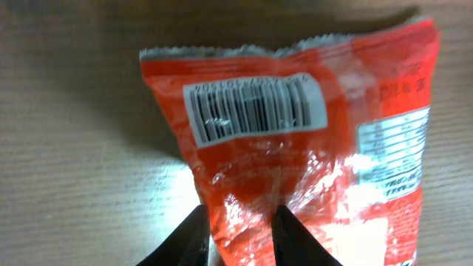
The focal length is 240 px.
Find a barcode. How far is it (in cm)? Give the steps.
Pixel: (254, 109)
Edges: (187, 117), (322, 95)
Size in pixels = √((322 - 187)² + (117 - 95)²) = 137 px
Real size ≈ 4.5 cm
Distance from the camera = focal length × real size / size in pixels = 240 × 4.5 / 137 = 7.9 cm
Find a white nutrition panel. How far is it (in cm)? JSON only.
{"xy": [391, 151], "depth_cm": 8.8}
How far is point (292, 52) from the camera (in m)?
0.096
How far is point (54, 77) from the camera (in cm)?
8.9
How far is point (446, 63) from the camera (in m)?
0.114
